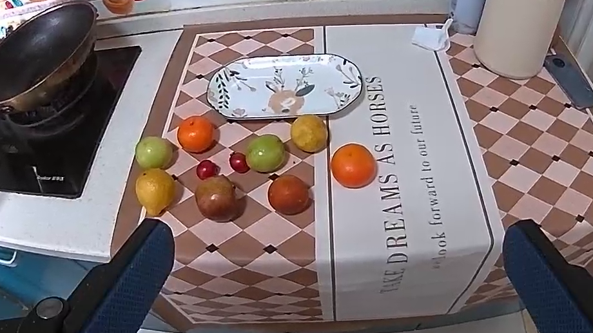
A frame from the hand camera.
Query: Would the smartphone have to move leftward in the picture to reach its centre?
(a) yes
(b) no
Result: (a)
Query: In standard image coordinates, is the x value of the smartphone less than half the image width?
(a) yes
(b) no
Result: (b)
